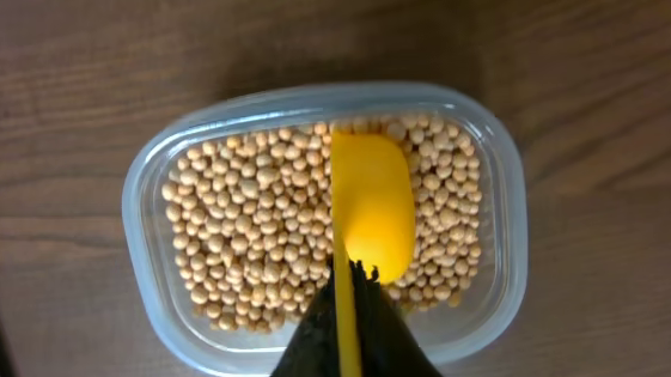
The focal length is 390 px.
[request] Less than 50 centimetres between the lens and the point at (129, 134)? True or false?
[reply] true
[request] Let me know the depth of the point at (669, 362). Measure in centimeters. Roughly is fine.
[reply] 24 centimetres
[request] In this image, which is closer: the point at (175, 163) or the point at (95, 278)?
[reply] the point at (175, 163)
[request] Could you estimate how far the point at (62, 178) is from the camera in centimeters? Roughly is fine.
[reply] 23 centimetres
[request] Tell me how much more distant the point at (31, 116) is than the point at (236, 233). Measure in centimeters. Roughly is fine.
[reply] 5 centimetres
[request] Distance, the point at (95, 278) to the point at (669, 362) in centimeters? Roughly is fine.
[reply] 36 centimetres
